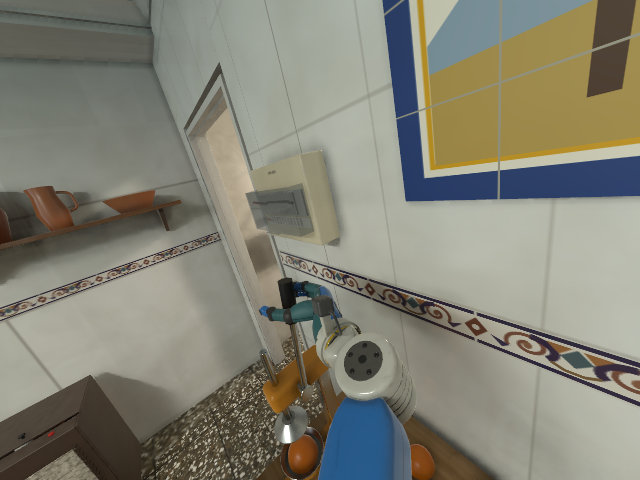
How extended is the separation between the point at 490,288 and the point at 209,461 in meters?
2.019

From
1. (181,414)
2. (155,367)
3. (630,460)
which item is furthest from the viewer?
(181,414)

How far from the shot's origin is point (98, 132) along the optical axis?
4.577ft

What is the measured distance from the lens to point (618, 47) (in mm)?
218

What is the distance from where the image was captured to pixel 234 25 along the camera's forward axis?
0.677 m

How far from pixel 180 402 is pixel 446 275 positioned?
91.17 inches

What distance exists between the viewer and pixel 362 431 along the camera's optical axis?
189 millimetres

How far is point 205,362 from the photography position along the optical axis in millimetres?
1931

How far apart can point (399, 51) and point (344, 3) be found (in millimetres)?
154

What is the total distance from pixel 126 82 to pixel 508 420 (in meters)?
2.320

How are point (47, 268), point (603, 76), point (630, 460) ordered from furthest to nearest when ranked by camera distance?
point (47, 268) > point (630, 460) > point (603, 76)

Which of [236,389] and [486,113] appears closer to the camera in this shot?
[486,113]

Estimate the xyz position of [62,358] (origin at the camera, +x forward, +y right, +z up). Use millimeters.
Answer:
(1407, -1581, -728)

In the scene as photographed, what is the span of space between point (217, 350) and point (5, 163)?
173.9cm

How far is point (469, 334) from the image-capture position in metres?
0.459

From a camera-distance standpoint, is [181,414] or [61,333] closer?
[61,333]

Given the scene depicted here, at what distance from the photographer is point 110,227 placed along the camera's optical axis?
147.5cm

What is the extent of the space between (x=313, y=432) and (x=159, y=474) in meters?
1.729

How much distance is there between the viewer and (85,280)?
4.695 ft

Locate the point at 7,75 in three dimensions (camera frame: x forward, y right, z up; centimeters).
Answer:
(117.3, -159.9, 84.2)

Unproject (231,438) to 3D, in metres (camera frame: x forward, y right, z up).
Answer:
(1.597, -0.616, -1.382)

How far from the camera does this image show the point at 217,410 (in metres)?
1.823

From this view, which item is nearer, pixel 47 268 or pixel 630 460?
pixel 630 460
